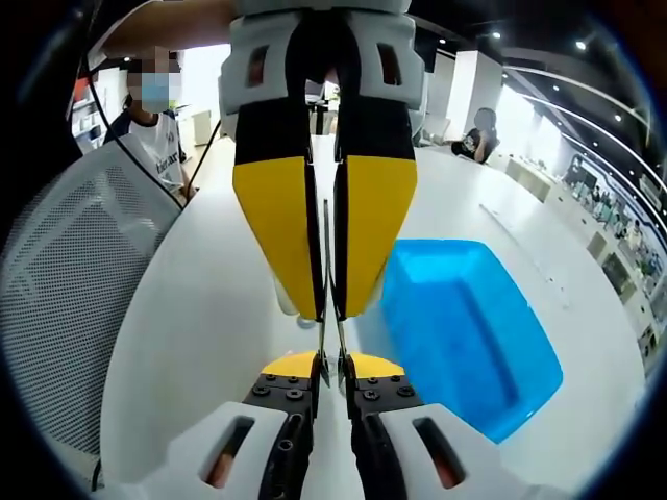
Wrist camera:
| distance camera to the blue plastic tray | 6.8 inches. |
